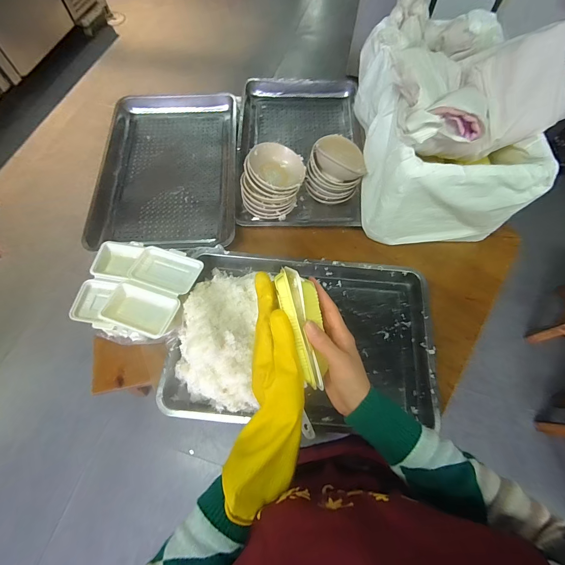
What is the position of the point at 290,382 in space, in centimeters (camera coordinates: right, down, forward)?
(0.9, 11.7, 36.0)

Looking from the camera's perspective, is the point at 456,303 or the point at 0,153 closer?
the point at 456,303

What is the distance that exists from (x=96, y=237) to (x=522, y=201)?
3.429 feet

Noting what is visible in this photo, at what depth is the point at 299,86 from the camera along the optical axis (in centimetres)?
108.7

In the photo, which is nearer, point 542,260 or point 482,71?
point 482,71

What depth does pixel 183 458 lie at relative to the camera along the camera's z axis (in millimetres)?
1409

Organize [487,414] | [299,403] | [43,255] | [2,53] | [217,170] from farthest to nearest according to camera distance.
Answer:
[2,53] → [43,255] → [487,414] → [217,170] → [299,403]

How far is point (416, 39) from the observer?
0.813m

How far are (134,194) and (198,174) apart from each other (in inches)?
7.83

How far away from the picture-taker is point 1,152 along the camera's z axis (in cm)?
201.3

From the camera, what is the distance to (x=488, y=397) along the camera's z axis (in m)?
1.511

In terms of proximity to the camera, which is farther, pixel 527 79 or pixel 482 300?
pixel 482 300

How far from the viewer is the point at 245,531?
1.106 ft

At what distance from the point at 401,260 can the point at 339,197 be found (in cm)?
24.6

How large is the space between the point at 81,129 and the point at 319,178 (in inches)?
84.43

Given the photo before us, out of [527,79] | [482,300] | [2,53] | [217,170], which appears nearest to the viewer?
[527,79]

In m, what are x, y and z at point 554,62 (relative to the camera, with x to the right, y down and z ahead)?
(0.529, -0.428, 0.600)

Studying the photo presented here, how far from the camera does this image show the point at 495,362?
1.562 meters

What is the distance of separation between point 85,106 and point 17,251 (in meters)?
1.228

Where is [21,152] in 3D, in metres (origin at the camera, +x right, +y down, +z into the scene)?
(-1.756, -0.870, 2.076)

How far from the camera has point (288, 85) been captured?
1.077 m

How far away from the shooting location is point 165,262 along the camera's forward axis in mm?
762

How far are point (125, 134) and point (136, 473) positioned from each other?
1419 mm
